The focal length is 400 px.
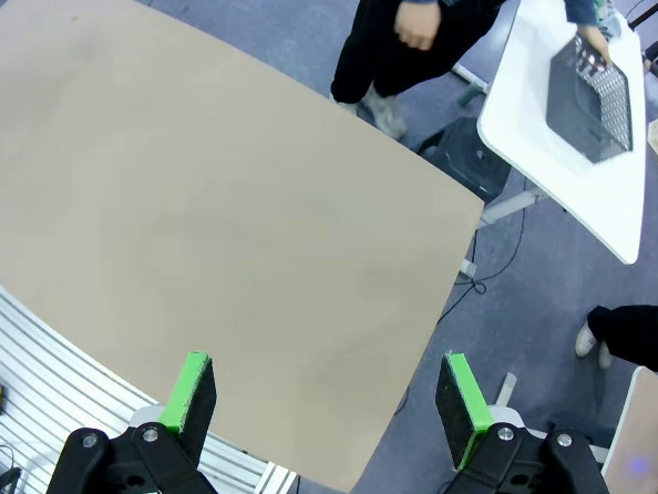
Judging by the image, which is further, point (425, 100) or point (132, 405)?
point (425, 100)

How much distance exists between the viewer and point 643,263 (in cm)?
211.3

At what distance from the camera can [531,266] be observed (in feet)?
6.00

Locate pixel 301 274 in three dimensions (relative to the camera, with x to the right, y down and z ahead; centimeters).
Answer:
(-4.3, 4.3, 64.0)

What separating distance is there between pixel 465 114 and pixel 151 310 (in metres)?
1.84

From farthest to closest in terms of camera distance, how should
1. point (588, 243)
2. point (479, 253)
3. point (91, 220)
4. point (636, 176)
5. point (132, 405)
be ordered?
point (588, 243) > point (479, 253) > point (636, 176) > point (132, 405) > point (91, 220)

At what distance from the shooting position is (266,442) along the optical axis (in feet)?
1.88

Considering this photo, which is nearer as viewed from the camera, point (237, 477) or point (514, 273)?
point (237, 477)

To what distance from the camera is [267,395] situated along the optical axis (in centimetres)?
58.8

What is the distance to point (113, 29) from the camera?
2.107 ft

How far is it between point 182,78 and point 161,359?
1.615 ft

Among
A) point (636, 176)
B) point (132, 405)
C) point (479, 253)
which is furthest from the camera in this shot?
point (479, 253)

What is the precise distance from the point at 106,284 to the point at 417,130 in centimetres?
159.2

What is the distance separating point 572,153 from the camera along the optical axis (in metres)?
0.87

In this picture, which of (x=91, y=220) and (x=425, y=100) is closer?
(x=91, y=220)

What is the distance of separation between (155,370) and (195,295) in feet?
0.44

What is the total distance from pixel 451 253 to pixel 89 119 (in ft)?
2.32

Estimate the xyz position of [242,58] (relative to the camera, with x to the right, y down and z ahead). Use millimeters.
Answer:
(-166, -360, 693)

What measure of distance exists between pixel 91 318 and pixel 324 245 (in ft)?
1.31

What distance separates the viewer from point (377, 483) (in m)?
1.45

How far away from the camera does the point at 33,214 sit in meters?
0.55

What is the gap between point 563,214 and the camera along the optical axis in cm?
195.7

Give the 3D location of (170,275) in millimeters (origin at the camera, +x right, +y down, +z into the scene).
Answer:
(-247, 44, 588)
